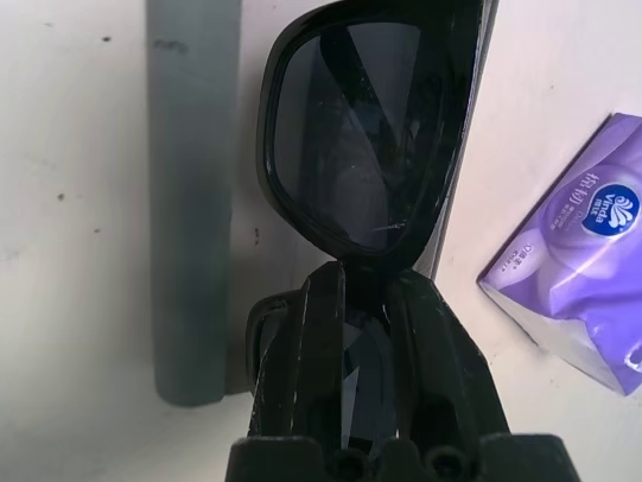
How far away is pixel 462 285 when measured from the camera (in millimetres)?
250

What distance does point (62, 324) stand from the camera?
15.2cm

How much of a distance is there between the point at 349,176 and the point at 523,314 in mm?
170

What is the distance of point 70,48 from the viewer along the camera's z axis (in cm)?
12.4

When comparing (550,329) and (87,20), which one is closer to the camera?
(87,20)

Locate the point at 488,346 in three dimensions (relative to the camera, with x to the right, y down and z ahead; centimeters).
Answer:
(10.2, 6.4, 28.7)

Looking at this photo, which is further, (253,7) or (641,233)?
(641,233)

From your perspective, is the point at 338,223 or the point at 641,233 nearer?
the point at 338,223

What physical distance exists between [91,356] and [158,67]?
0.334 ft

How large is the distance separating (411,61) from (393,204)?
34 mm

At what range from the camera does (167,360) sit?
15.6cm

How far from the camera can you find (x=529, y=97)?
0.220 m

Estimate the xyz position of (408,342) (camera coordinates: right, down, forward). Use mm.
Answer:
(17, 20, 91)

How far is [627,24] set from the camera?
23.3 centimetres

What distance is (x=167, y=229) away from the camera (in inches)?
5.51

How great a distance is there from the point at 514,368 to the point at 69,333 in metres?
0.272

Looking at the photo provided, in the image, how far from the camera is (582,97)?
0.238m

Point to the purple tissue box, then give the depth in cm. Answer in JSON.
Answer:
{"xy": [630, 242], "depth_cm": 21.4}

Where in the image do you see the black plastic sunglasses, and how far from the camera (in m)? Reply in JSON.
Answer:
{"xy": [446, 133], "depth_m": 0.107}
